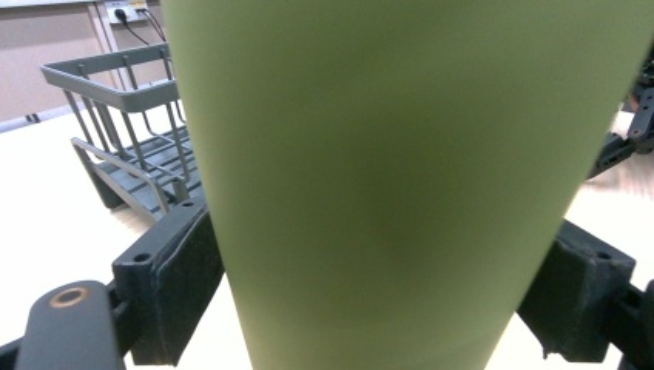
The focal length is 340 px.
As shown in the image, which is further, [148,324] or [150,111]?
[150,111]

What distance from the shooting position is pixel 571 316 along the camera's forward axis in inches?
2.63

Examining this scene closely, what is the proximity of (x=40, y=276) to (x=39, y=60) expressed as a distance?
4.828ft

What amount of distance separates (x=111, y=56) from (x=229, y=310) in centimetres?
17.7

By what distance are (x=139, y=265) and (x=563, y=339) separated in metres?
0.086

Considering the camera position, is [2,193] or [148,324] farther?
[2,193]

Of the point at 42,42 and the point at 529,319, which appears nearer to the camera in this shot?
the point at 529,319

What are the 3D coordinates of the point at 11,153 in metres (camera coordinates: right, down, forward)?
(-0.305, -0.031, 0.321)

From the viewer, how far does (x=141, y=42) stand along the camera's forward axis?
4.841ft

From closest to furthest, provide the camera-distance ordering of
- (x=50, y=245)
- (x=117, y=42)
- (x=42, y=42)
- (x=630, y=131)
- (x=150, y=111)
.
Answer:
(x=50, y=245) < (x=630, y=131) < (x=150, y=111) < (x=42, y=42) < (x=117, y=42)

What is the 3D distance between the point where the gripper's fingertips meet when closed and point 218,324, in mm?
104

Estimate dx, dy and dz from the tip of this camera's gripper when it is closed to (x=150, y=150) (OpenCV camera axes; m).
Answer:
(-0.133, -0.032, 0.120)

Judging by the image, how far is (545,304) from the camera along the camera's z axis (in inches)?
2.89

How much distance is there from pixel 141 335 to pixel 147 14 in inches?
69.13

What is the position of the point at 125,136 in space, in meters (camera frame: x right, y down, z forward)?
(-0.215, -0.052, 0.355)

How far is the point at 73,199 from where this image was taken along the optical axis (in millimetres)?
255

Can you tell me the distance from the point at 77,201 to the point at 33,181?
0.063 m

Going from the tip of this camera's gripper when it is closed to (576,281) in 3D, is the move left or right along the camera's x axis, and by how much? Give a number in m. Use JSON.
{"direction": "right", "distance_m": 0.039}

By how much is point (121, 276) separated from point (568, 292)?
8.8 centimetres

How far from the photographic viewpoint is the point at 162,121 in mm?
395

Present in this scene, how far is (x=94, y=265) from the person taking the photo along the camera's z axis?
19.8 centimetres

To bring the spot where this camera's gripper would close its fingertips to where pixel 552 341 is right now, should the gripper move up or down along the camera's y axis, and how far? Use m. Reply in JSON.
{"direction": "down", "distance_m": 0.026}

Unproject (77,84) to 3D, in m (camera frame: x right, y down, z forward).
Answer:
(-0.124, -0.050, 0.165)

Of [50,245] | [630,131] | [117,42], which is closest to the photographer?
[50,245]

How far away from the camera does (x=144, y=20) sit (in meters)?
1.450

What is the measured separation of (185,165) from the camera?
0.186 metres

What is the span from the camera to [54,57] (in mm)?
1265
